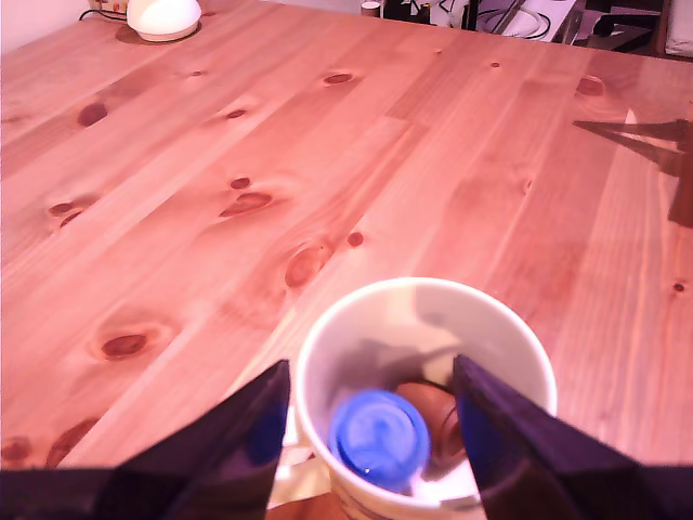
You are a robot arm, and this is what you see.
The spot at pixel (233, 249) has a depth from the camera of thirty-two centimetres.
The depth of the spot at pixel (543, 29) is one hundred twenty-nine centimetres.
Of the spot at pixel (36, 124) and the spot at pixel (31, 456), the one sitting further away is the spot at pixel (36, 124).
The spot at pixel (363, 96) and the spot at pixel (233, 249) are twenty-one centimetres apart.
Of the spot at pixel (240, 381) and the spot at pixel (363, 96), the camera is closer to the spot at pixel (240, 381).
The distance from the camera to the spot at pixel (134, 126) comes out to forty-three centimetres.
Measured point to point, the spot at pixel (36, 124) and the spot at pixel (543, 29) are one hundred twenty-five centimetres apart.
